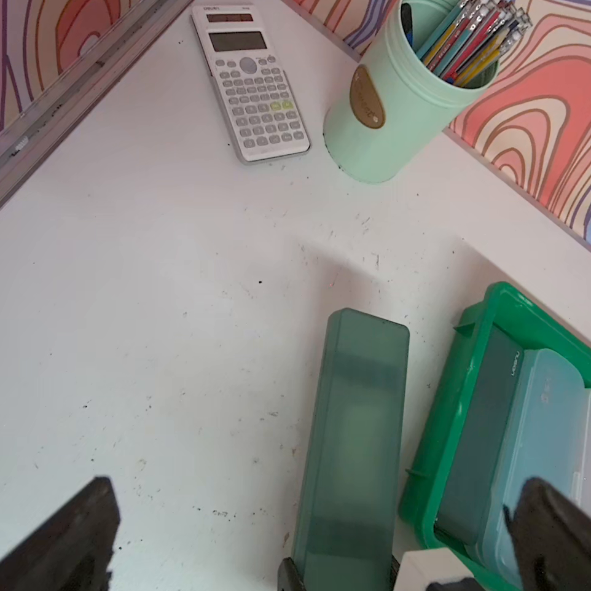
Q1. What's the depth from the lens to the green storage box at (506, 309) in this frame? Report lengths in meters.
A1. Roughly 0.440 meters from the viewpoint.

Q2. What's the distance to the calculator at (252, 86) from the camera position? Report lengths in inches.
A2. 17.0 inches from the camera.

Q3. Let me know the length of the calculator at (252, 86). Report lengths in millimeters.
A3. Around 172 millimeters, longest side.

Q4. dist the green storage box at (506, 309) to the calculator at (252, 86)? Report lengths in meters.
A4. Estimated: 0.347 meters.

